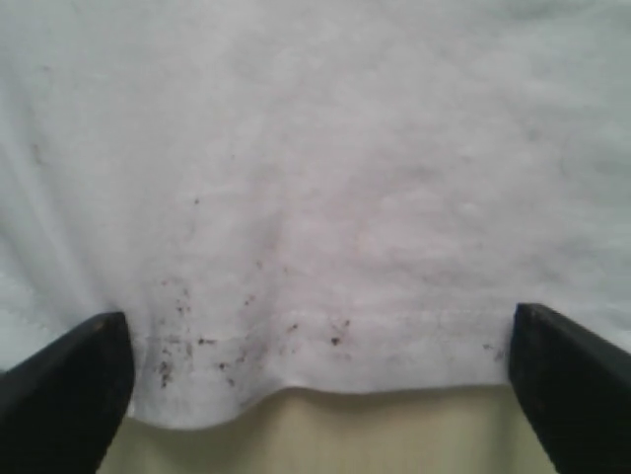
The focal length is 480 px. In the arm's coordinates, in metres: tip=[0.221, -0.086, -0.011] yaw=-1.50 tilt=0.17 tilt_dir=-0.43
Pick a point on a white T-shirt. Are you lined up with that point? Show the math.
White T-shirt: at (316, 195)
Spot straight below the gripper: (320, 344)
Offset right in the image ≈ 0.000 m
Offset up in the image ≈ 0.036 m
Image right, in the arm's axes = (cos(yaw), sin(yaw)) = (cos(-1.50), sin(-1.50)) = (0.071, -0.997)
Image up, in the arm's axes = (-sin(yaw), cos(yaw)) = (0.997, 0.071)
Move = offset right × image right + offset up × image up = 0.000 × (0.071, -0.997) + 0.036 × (0.997, 0.071) = (0.036, 0.003) m
New position = tip + move = (0.221, -0.086) + (0.036, 0.003) = (0.257, -0.083) m
Length of the move = √(0.036² + 0.003²) = 0.036 m
Lined up (within 0.02 m)? 0.036 ≥ 0.02, so no
